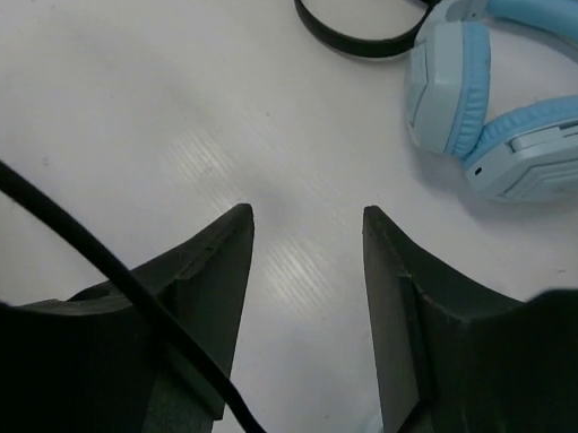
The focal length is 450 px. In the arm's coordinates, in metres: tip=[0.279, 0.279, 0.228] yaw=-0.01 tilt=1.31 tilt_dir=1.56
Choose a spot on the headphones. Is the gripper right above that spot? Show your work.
Headphones: pixel (551, 147)
Where the gripper would land: (320, 300)
Error right in the image: about 0.151 m
Error up in the image: about 0.084 m
Image right, in the arm's axes = (cos(yaw), sin(yaw)) = (cos(-0.01), sin(-0.01)) = (1.000, -0.010)
Image up, in the arm's axes = (-sin(yaw), cos(yaw)) = (0.010, 1.000)
Move = error right * image right + error up * image up = 0.151 * (1.000, -0.010) + 0.084 * (0.010, 1.000) = (0.152, 0.082) m
Goal = tip + move = (0.279, 0.279) + (0.152, 0.082) = (0.431, 0.361) m
Distance to move = sqrt(0.152^2 + 0.082^2) = 0.173 m
Lined up (within 0.02 m)? 0.173 >= 0.02, so no
